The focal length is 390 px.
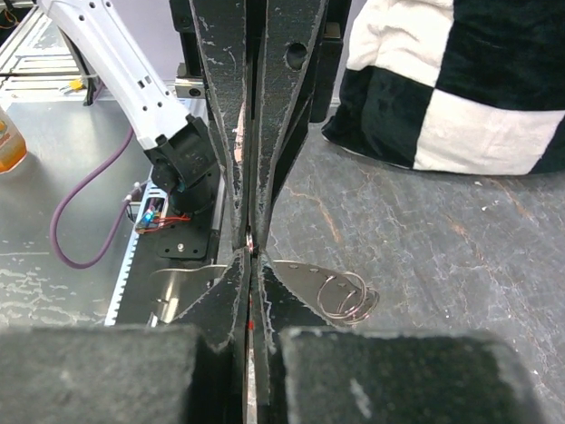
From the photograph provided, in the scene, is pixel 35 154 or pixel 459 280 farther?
pixel 35 154

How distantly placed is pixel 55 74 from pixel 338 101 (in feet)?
1.97

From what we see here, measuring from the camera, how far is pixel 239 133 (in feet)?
0.48

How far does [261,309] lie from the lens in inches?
3.49

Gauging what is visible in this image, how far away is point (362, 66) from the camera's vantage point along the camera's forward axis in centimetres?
58.4

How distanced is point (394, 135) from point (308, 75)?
465 mm

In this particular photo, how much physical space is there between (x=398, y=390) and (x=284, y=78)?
0.13m

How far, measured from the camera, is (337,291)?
50.4 centimetres

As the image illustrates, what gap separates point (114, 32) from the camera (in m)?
0.41

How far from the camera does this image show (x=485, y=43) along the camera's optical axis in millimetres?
471

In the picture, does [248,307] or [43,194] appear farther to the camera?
[43,194]

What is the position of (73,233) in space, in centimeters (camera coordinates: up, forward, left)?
(-3.2, 56.0, 31.1)

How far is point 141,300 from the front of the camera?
1.618ft

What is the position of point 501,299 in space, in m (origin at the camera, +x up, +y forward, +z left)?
(-0.107, 0.497, -0.268)

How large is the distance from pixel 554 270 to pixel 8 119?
826 millimetres

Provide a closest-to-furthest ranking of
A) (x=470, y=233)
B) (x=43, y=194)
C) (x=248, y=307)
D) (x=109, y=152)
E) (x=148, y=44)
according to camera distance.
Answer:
(x=248, y=307)
(x=470, y=233)
(x=43, y=194)
(x=109, y=152)
(x=148, y=44)

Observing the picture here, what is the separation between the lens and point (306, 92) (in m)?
0.17

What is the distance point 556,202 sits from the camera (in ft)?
1.92

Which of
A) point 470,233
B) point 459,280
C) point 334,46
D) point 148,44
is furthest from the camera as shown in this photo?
point 148,44

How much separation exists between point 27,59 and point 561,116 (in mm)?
1009

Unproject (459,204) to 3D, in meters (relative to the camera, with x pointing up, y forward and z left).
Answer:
(0.010, 0.583, -0.254)

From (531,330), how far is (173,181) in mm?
459

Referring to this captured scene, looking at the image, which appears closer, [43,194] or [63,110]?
[43,194]
